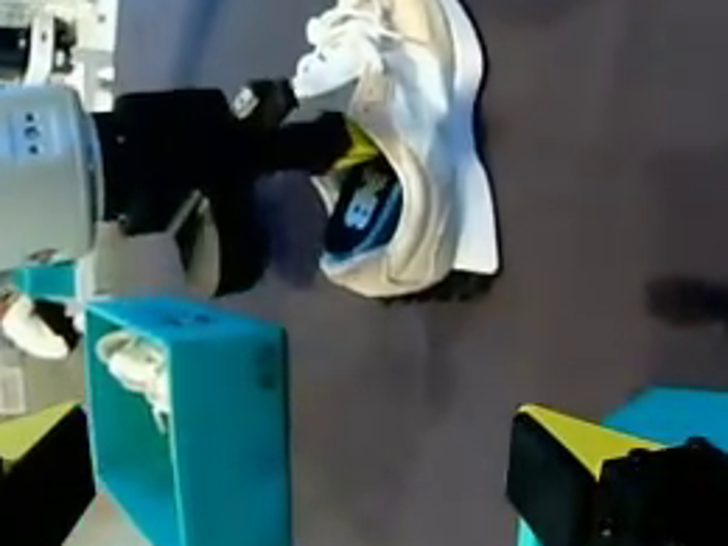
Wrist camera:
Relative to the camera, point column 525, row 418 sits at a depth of 103 mm.
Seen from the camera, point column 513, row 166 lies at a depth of 412 mm.
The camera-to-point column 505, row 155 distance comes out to 417 mm.
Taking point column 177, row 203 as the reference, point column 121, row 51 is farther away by 783 mm.
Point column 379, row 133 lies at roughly 374 mm from the camera.
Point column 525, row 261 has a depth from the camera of 410 mm.
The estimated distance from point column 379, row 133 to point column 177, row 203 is 141 mm.
